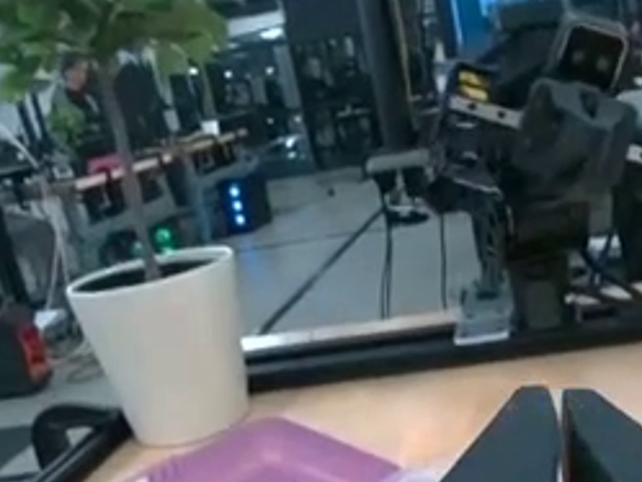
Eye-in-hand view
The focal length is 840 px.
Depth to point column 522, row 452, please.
8.1 cm
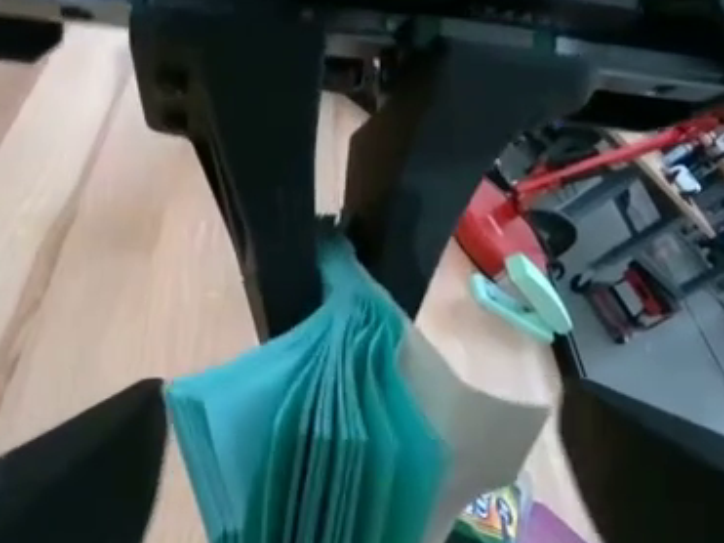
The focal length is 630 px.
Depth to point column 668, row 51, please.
13.5 cm
